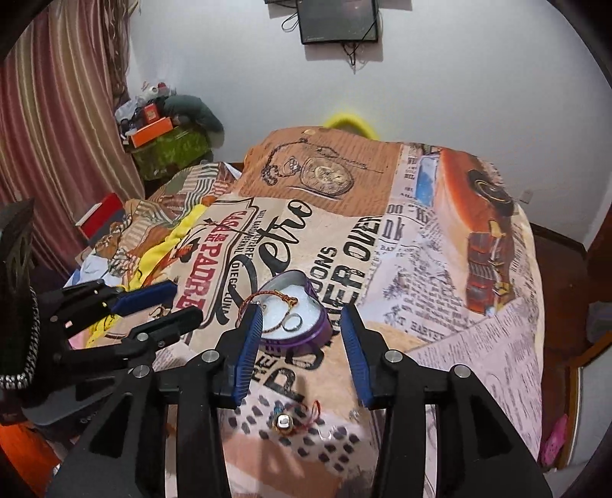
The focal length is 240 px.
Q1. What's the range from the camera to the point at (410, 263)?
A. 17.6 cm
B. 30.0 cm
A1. B.

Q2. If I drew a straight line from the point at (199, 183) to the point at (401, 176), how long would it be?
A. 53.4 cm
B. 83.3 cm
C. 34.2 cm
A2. B.

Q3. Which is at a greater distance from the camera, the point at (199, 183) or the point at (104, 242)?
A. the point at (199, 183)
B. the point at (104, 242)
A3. A.

